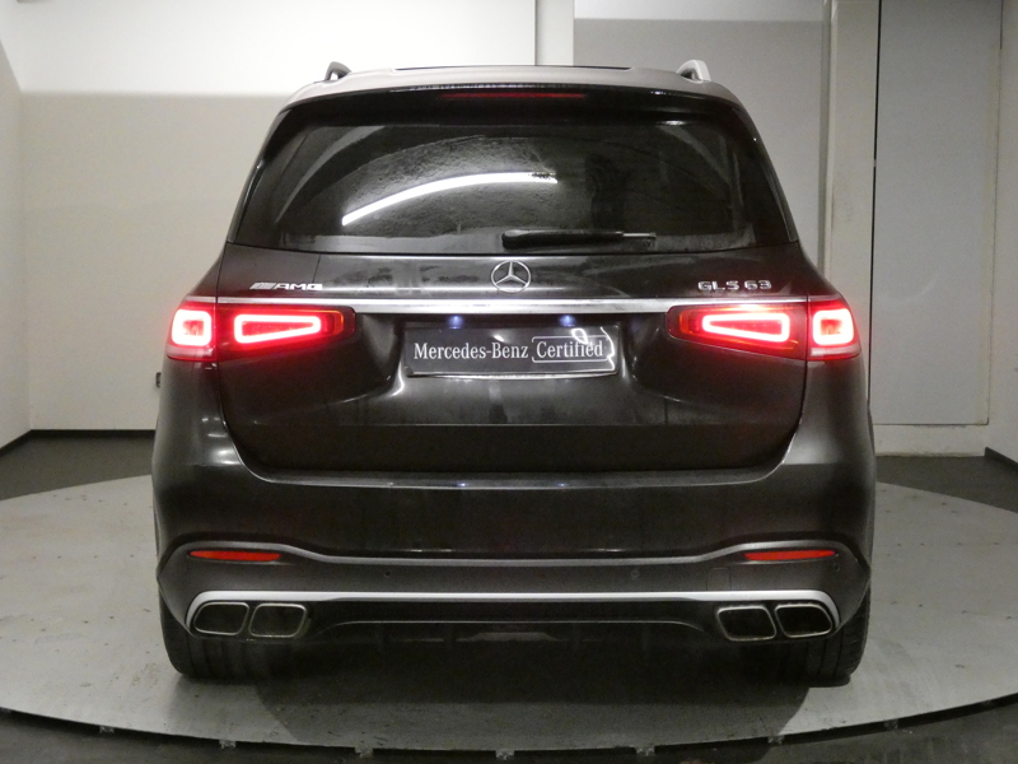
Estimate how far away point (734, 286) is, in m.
4.362
